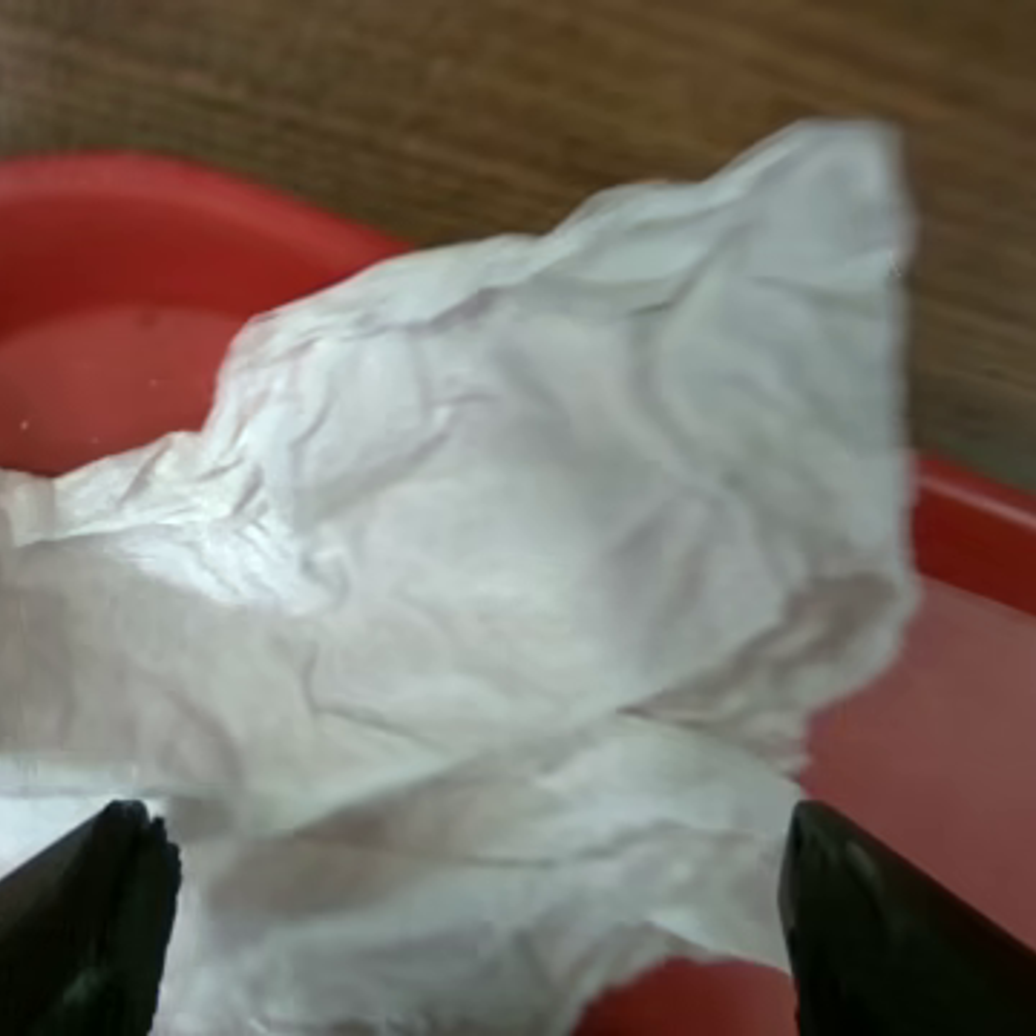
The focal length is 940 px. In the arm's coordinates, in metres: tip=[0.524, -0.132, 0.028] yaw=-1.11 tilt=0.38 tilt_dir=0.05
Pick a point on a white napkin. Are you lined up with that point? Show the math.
White napkin: at (435, 623)
Going straight down, the gripper lands at: (442, 766)
Gap right in the image: about -0.001 m
Gap up in the image: about 0.017 m
Image right, in the arm's axes = (cos(yaw), sin(yaw)) = (cos(-1.11), sin(-1.11)) = (0.445, -0.896)
Image up, in the arm's axes = (-sin(yaw), cos(yaw)) = (0.896, 0.445)
Move = gap right * image right + gap up * image up = -0.001 * (0.445, -0.896) + 0.017 * (0.896, 0.445) = (0.015, 0.008) m
Goal = tip + move = (0.524, -0.132) + (0.015, 0.008) = (0.539, -0.124) m
Length of the move = sqrt(0.015^2 + 0.008^2) = 0.017 m
Lined up (within 0.02 m)? 0.017 < 0.02, so yes
